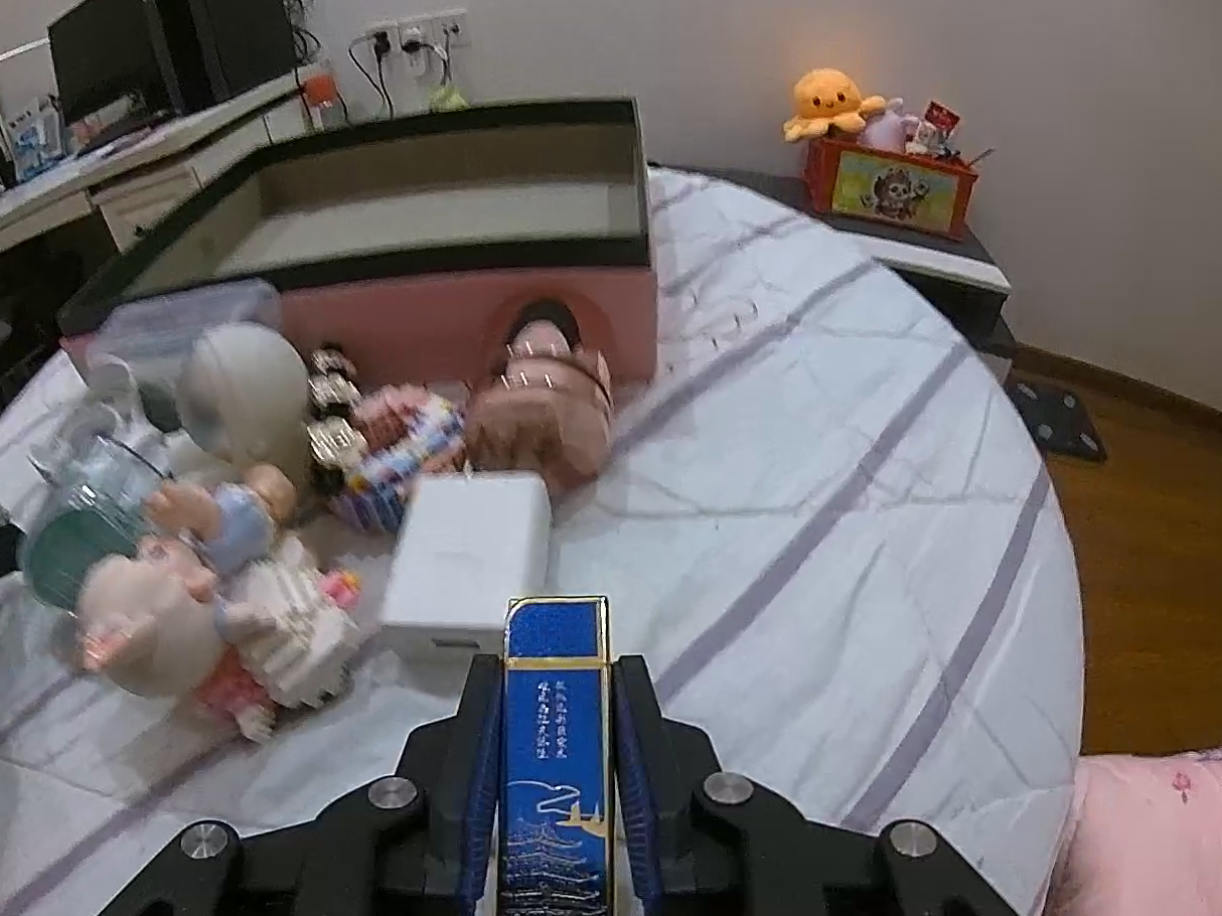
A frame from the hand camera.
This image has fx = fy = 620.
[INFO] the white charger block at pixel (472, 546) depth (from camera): 16 cm
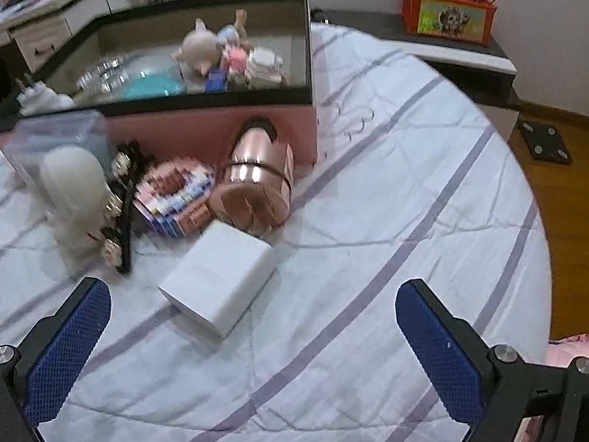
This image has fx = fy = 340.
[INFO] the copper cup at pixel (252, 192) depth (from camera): 18 cm
